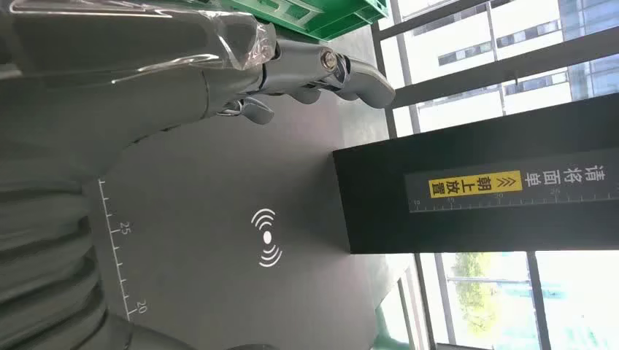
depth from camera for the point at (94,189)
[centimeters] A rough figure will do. 17 cm.
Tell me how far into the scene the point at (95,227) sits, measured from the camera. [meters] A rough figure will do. 0.17 m.
